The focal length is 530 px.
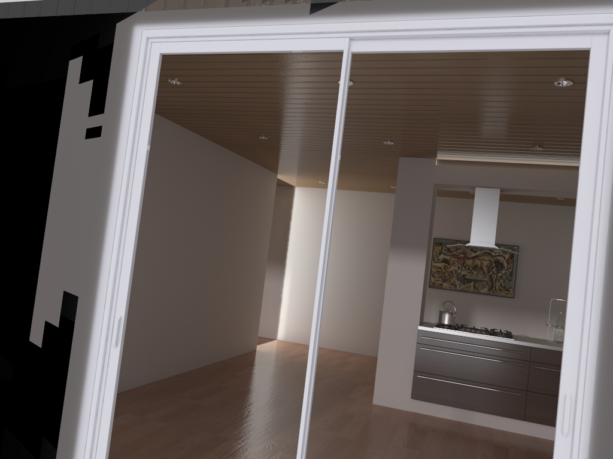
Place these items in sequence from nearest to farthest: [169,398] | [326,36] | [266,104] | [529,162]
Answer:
[326,36] < [266,104] < [169,398] < [529,162]

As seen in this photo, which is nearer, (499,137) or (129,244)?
(129,244)

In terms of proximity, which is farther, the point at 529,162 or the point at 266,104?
the point at 529,162

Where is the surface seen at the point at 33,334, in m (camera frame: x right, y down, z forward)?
(-1.50, 0.58, 2.92)

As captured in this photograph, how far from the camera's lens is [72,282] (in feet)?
9.40

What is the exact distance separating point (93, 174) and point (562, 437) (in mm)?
2566

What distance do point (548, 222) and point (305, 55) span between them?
240 inches

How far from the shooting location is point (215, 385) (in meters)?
5.69

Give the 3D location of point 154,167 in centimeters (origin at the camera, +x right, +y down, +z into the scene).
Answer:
(-149, -62, 523)

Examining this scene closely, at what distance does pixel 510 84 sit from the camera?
3.31 meters

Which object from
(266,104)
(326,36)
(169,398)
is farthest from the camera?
(169,398)

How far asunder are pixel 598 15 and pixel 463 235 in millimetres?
6447

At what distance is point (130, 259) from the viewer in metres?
2.79

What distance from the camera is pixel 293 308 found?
918 centimetres

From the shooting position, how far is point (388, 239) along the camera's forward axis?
876 cm

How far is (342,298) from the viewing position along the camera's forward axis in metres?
8.93

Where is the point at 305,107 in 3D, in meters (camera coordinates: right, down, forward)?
(-0.01, -1.00, 4.36)

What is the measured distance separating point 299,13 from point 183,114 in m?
2.74

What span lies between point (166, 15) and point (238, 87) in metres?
1.22

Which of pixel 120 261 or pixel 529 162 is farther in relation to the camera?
pixel 529 162

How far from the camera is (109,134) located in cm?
287

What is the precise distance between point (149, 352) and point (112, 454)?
1879 mm

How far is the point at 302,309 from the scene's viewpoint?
9131 millimetres
